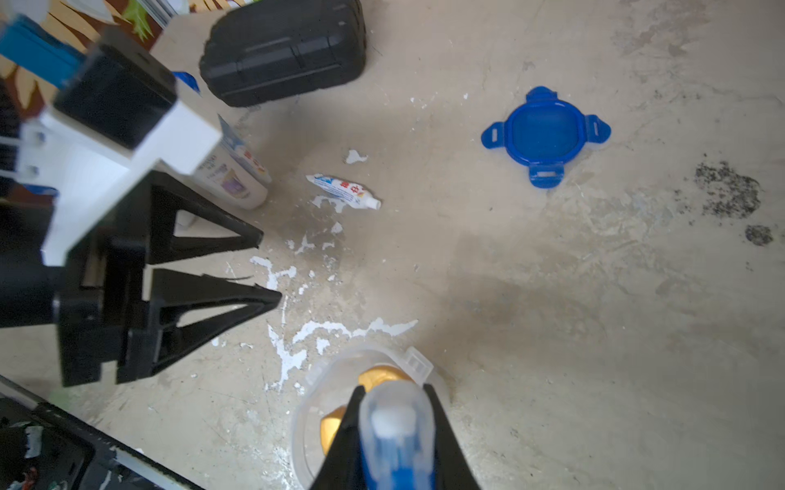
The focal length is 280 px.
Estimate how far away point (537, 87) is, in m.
0.340
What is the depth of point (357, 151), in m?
0.375
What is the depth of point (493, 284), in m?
0.278
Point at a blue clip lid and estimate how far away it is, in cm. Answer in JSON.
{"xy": [546, 130], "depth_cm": 31.4}
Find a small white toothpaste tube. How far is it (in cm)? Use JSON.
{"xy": [347, 191], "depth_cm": 34.0}
